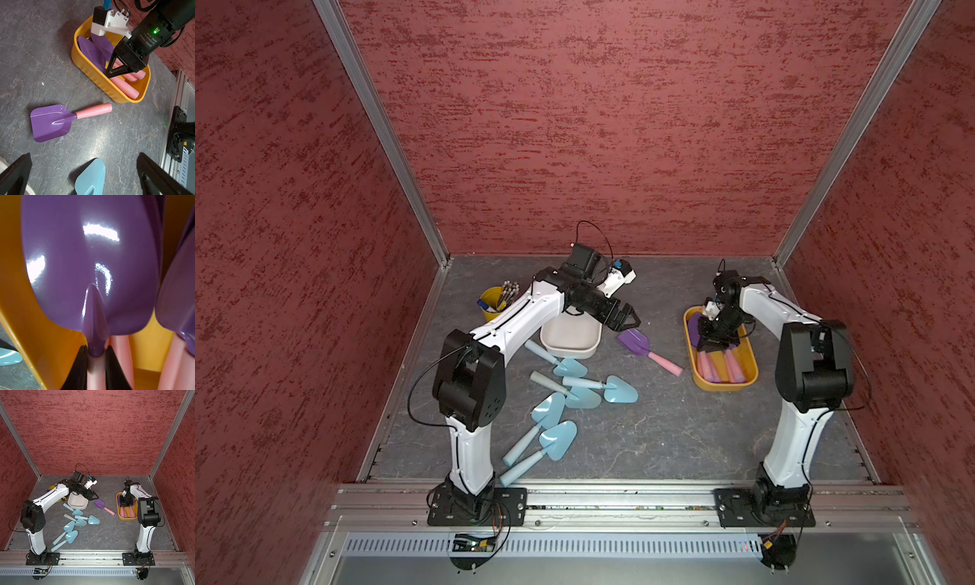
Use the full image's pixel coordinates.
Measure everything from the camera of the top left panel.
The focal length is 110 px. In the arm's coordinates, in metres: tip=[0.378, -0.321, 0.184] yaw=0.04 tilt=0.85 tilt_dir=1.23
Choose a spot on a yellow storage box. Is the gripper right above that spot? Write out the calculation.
Yellow storage box: at (97, 75)
Spot straight below the gripper: (53, 143)
Gap right in the picture ≈ 0.093 m
Gap up in the picture ≈ 0.152 m
Picture right, in the arm's axes = (cos(yaw), sin(yaw)) = (cos(0.04), sin(0.04)) = (0.999, 0.040)
Picture up, in the arm's axes = (-sin(yaw), cos(yaw)) = (-0.040, 0.999)
Move = gap right * picture right + gap up * picture up = 0.093 * (0.999, 0.040) + 0.152 * (-0.040, 0.999) = (0.087, 0.156) m
New position = tip + move = (0.378, -0.321) + (0.087, 0.156) = (0.465, -0.165) m
Length of the move = sqrt(0.087^2 + 0.156^2) = 0.179 m
Lined up (within 0.02 m)? 0.179 >= 0.02, so no
